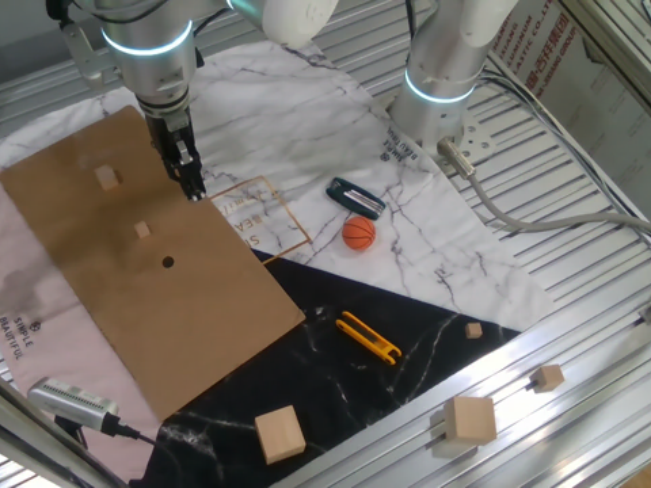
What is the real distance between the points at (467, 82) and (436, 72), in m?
0.061
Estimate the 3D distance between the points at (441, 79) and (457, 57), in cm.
5.3
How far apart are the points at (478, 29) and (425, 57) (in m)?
0.110
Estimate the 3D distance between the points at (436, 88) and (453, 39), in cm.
10.7
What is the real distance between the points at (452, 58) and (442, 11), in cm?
8.1
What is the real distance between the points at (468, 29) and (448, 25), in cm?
3.5
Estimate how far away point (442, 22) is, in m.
0.958
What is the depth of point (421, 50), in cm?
102.7
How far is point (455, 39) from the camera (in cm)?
96.4
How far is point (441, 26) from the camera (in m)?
0.965
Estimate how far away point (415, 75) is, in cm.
106.8
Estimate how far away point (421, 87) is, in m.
1.074
